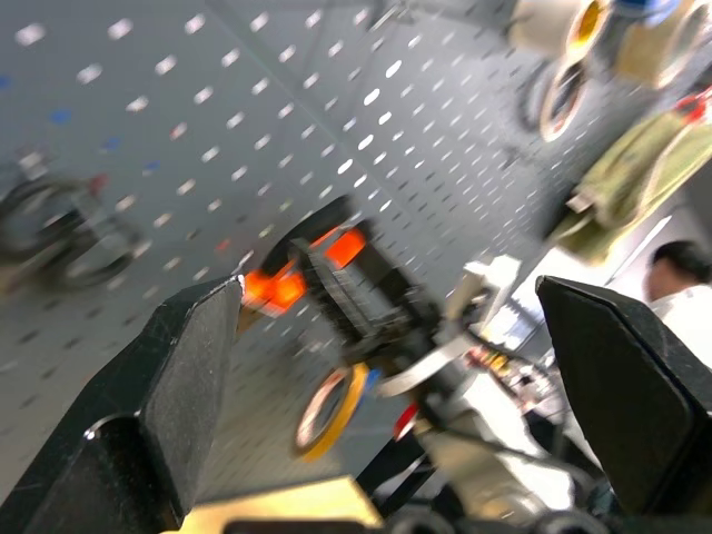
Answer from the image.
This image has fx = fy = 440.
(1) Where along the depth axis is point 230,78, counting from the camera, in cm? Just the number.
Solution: 22.6
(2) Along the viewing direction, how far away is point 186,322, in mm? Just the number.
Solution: 74
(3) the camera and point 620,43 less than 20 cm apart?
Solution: No.
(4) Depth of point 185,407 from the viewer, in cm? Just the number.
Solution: 7.3
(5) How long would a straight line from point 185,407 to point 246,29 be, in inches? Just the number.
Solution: 8.0
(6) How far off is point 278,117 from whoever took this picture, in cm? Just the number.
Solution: 25.8
